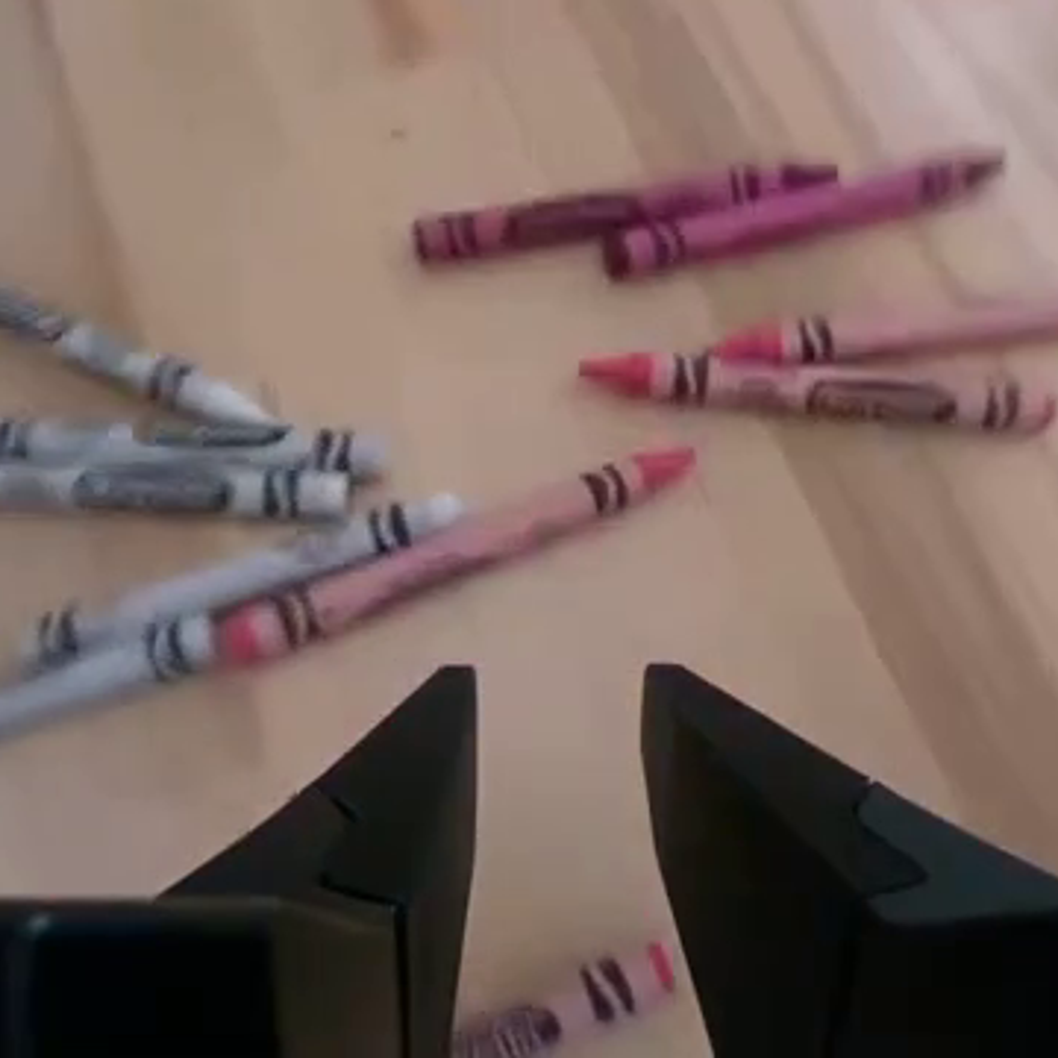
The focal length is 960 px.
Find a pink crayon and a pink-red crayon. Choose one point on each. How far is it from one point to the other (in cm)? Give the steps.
Pink crayon: pixel (997, 407), depth ≈ 18.2 cm
Pink-red crayon: pixel (650, 248), depth ≈ 19.1 cm
Gap across the image ≈ 7.3 cm
Depth gap = 19.1 - 18.2 = 0.9 cm
Straight-line distance = √(gap across the image² + depth gap²) = √(7.3² + 0.9²) = 7.4 cm
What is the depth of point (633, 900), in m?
0.15
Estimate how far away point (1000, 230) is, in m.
0.20
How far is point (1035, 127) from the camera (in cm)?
21.1
